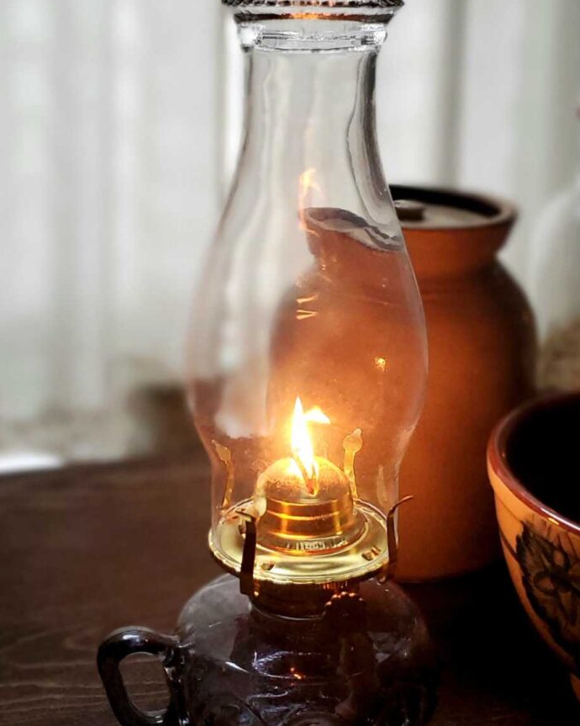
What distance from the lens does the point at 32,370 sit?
0.93m

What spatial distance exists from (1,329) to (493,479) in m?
0.60

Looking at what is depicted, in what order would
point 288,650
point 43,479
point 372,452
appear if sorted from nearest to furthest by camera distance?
point 288,650, point 372,452, point 43,479

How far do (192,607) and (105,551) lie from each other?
160 mm

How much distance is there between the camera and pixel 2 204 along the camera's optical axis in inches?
34.1

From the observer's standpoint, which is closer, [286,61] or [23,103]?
[286,61]

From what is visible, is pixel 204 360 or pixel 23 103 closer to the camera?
pixel 204 360

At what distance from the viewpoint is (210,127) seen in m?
0.89

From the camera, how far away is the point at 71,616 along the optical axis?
0.48m

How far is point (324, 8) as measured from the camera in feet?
1.17

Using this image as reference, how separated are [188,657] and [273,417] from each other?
12 cm

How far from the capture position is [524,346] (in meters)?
0.50

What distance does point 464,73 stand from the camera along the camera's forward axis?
3.08ft

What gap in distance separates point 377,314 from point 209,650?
15cm

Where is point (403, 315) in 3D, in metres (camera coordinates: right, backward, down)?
(0.05, -0.42, -0.02)

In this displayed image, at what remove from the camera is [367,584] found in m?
0.39

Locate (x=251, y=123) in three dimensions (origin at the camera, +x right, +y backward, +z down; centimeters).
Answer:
(-1, -40, -9)

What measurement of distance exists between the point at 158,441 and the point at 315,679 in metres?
0.64

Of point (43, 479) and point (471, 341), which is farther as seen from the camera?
point (43, 479)

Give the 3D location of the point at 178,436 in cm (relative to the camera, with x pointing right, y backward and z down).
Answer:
(-11, -99, 7)

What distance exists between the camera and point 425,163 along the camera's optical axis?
962mm

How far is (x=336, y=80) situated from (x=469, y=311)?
136 mm

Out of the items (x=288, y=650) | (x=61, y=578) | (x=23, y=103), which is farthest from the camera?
(x=23, y=103)
